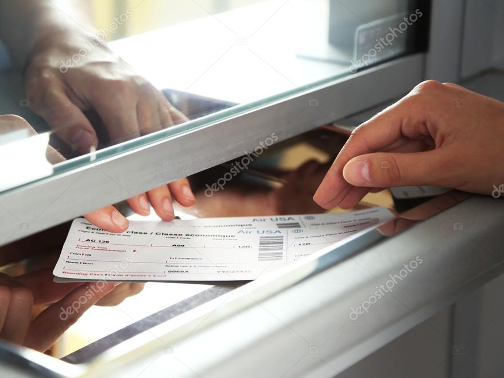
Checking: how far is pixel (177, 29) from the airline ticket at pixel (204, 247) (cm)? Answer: about 14.3 centimeters
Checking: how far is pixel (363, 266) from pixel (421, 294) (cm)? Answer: about 3.1 centimeters
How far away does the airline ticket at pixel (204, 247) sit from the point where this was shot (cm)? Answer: about 52.5 centimeters
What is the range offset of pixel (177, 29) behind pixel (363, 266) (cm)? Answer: about 11.1 centimeters
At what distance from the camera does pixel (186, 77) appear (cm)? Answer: about 58.5 centimeters
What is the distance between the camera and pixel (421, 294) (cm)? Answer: about 46.3 centimeters
